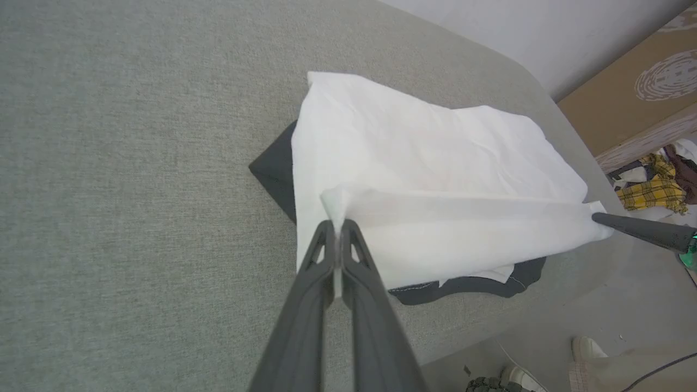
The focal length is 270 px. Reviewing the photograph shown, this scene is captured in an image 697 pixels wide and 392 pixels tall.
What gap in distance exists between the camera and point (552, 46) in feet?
2.625

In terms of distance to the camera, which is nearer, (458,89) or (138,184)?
(138,184)

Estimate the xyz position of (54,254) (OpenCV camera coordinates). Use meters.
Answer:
(-0.142, 0.031, 0.123)

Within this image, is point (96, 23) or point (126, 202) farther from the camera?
point (96, 23)

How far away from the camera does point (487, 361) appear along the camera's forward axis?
638 millimetres

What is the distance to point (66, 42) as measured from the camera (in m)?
0.164

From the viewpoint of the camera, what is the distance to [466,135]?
263 millimetres

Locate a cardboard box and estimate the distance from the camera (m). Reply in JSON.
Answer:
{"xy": [636, 81], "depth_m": 0.755}

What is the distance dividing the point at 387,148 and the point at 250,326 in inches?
5.49

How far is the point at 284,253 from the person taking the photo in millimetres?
169

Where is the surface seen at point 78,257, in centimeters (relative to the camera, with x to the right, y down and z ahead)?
(-13.2, 3.3, 12.6)

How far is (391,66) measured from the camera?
0.296 metres

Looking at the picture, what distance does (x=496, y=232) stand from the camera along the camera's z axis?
20.5 centimetres

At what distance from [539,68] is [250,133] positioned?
1.064 meters

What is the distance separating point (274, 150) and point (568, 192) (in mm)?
312

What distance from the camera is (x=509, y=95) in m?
0.422

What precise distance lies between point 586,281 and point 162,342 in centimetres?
43.0

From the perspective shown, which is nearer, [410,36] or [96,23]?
[96,23]
